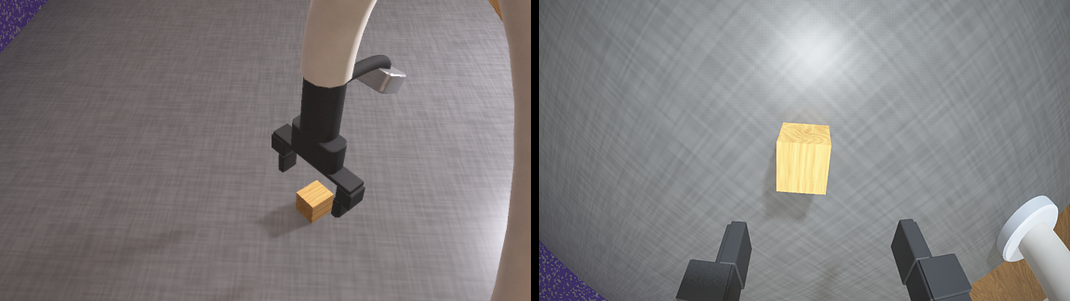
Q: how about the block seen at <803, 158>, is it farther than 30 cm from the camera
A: No.
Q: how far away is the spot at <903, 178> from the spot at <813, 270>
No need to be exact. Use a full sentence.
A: In the real scene, the spot at <813, 270> and the spot at <903, 178> are separated by 13 cm, point to point.
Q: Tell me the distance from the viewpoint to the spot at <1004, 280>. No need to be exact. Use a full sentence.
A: From the lens, the spot at <1004, 280> is about 156 cm away.
